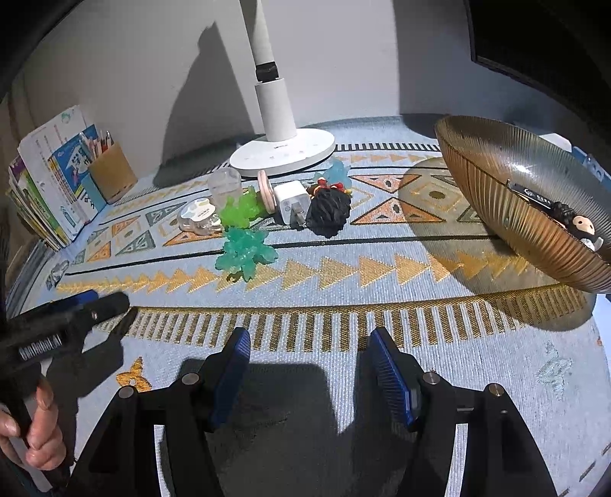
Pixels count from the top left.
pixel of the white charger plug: [292, 203]
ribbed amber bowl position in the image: [497, 199]
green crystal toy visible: yes
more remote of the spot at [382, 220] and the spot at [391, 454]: the spot at [382, 220]
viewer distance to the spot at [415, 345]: 4.7 inches
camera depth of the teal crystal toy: 6.9 inches
